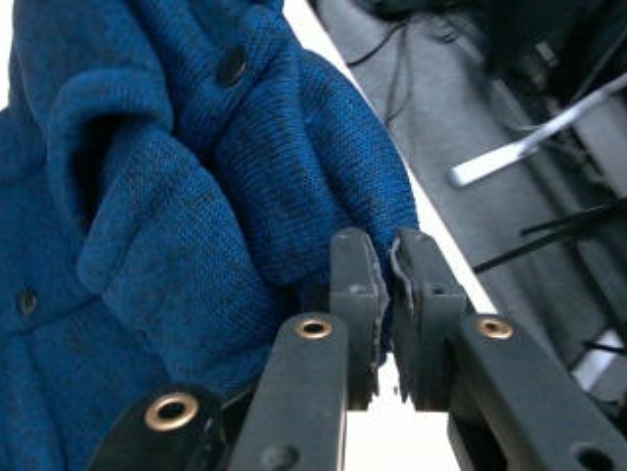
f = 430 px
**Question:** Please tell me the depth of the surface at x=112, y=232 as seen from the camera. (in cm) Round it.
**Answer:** 13 cm

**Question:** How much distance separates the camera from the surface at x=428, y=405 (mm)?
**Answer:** 81 mm

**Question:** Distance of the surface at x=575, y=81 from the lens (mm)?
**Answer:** 1690 mm

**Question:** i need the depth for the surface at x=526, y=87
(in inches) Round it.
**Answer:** 72 in

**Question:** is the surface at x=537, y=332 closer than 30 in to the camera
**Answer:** Nope

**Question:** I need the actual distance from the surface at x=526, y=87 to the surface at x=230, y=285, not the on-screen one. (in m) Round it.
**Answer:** 2.08 m

